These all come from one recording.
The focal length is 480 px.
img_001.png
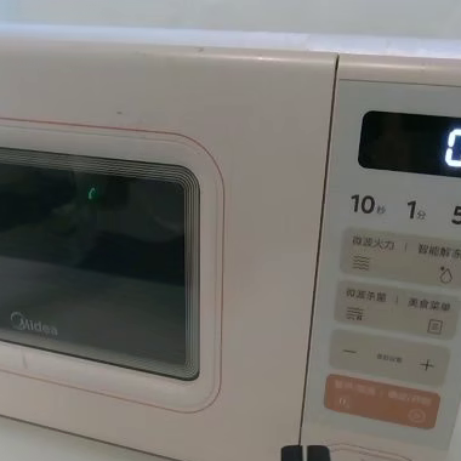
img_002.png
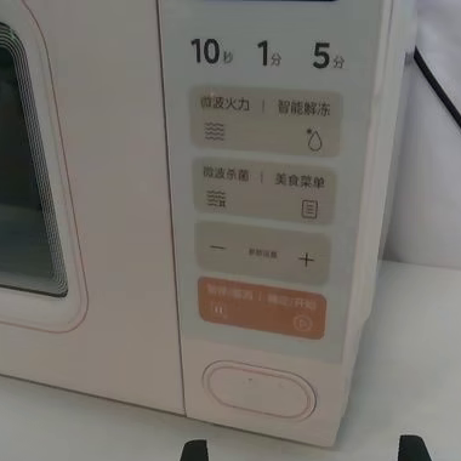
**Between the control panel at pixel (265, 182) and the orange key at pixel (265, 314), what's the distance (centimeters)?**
~5.8 cm.

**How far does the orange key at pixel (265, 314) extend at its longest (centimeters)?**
~5.8 cm.

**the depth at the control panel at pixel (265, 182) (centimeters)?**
~18.5 cm.

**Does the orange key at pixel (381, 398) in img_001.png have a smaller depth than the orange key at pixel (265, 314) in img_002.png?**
No.

